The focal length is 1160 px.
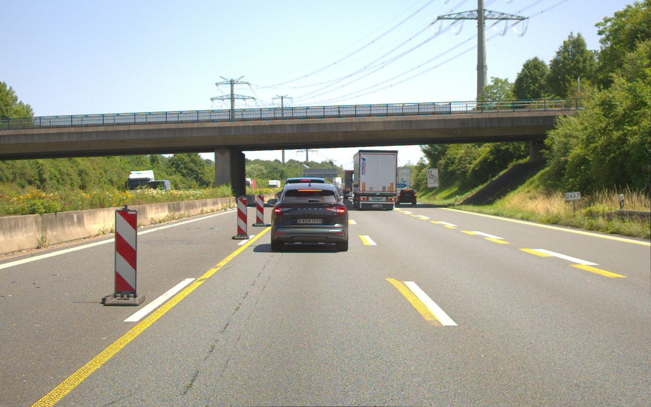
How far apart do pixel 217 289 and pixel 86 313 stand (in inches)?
134

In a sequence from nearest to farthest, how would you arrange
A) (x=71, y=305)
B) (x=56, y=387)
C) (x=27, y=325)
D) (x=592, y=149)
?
(x=56, y=387) → (x=27, y=325) → (x=71, y=305) → (x=592, y=149)

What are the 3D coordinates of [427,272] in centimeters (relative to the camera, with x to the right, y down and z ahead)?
(187, 129, 2075)

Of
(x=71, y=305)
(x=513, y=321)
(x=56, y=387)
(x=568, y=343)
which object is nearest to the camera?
(x=56, y=387)

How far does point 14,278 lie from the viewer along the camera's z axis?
18.5 meters

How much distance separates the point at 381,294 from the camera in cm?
1648

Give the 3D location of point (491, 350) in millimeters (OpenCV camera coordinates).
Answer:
(1569, 1402, 10854)

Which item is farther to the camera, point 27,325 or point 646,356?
point 27,325

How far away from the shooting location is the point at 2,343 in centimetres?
1125

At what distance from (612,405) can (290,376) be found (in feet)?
8.38

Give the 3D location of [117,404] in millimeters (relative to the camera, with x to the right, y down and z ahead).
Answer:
(-1425, 1411, 8041)

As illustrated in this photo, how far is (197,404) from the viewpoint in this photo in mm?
8120

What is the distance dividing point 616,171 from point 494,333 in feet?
143

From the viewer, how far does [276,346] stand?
1094cm

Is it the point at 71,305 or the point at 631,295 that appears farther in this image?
the point at 631,295

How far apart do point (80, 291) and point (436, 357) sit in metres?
7.47

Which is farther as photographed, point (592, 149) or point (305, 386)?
point (592, 149)

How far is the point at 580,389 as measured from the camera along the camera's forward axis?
8.73 meters

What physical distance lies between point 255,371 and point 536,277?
10.9 m

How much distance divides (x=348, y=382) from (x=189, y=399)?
139 centimetres

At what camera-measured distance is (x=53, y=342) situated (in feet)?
36.8

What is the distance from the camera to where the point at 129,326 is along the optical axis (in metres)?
12.4

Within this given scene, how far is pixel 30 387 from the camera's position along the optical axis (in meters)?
8.73
